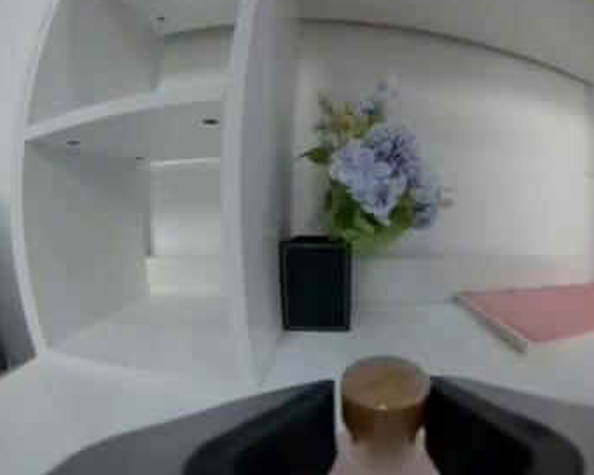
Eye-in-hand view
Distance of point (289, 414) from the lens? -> Its depth is about 6.8 cm.
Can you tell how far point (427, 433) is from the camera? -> Maybe 7.6 cm.
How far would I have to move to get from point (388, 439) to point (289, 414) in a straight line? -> I get 3.8 cm.
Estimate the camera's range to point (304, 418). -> Approximately 7.1 cm.
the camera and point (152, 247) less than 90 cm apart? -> yes
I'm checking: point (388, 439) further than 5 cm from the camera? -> yes
